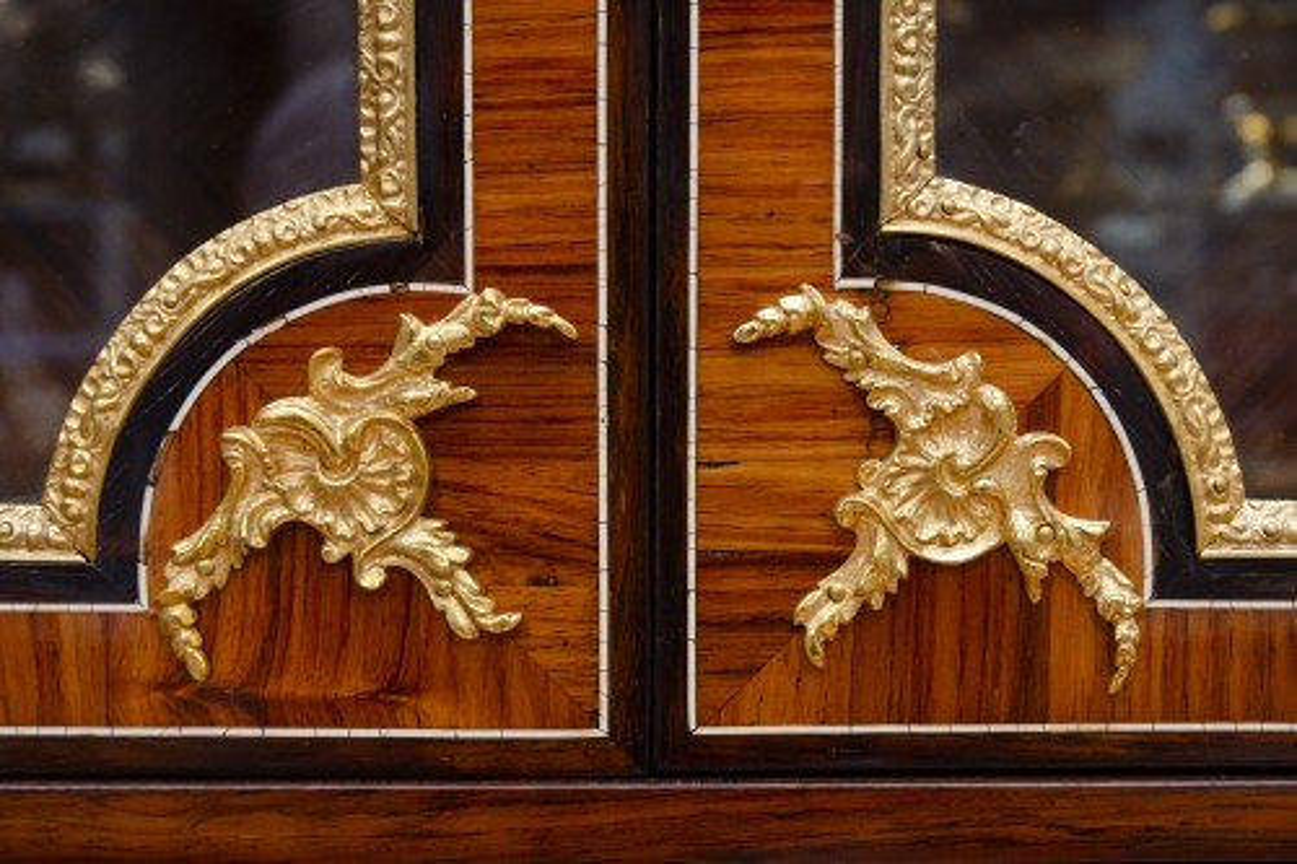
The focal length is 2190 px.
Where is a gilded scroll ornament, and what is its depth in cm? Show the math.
Position in the image: (351, 476)
Endpoints: (169, 636), (538, 304)
Span in the image = √((538 - 169)² + (636 - 304)²) = 496 px
True span ≈ 13.0 cm
Distance = focal length · true span / span in the image = 2190 · 13.0 / 496 = 57.4 cm
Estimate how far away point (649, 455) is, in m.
0.58
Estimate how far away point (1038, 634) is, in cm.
58.3
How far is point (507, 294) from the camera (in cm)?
57.3
